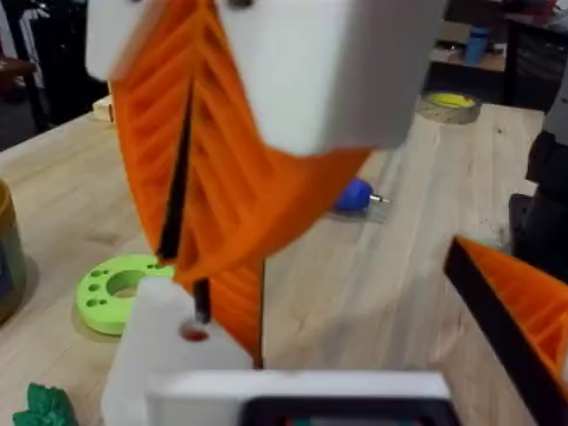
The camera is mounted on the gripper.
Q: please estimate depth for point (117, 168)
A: approximately 59.5 cm
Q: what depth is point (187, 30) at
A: approximately 11.6 cm
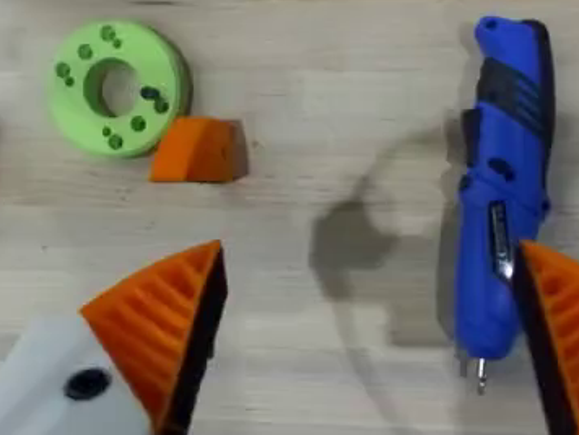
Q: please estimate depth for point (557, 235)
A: approximately 36.6 cm
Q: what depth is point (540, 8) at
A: approximately 36.1 cm
